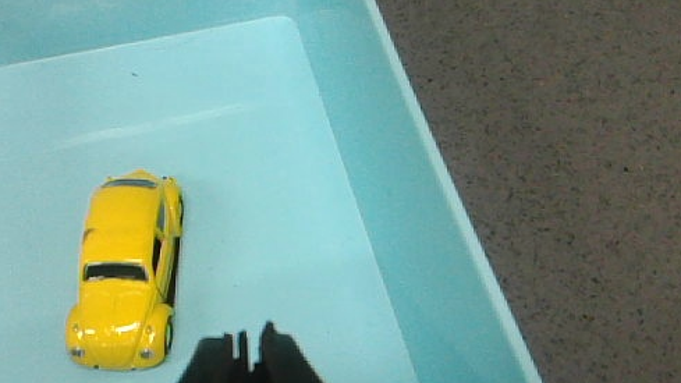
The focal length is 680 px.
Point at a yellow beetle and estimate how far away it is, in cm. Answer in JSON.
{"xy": [121, 315], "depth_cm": 30.7}
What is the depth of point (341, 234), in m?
0.352
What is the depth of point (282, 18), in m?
0.430
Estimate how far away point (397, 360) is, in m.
0.317
